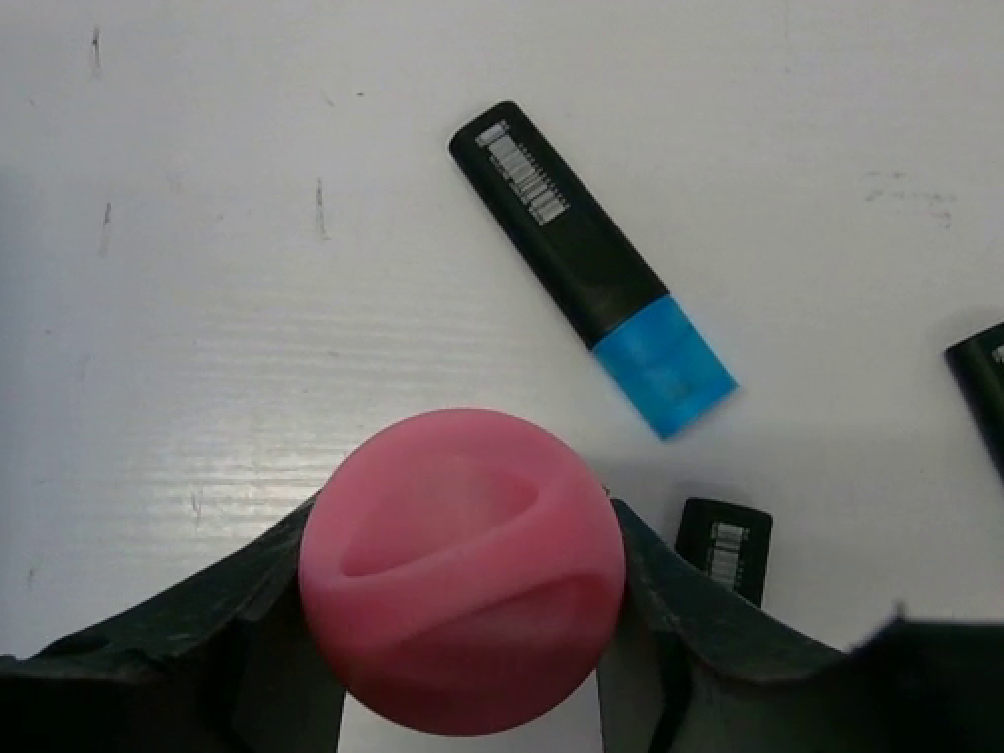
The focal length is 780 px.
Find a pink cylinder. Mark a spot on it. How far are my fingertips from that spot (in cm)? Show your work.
Where the fingertips would meet: pixel (475, 511), depth ≈ 14.9 cm
Pink cylinder: pixel (464, 561), depth ≈ 10.2 cm
Forward = object depth − fingertip depth = 10.2 − 14.9 = -4.7 cm
Right of the fingertips ≈ 0.1 cm
Down from the fingertips ≈ 0.1 cm
Straight-line distance = √(forward² + right² + down²) = √((-4.7)² + 0.1² + 0.1²) = 4.7 cm
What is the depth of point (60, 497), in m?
0.221
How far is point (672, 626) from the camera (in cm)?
8.3
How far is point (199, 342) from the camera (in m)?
0.226
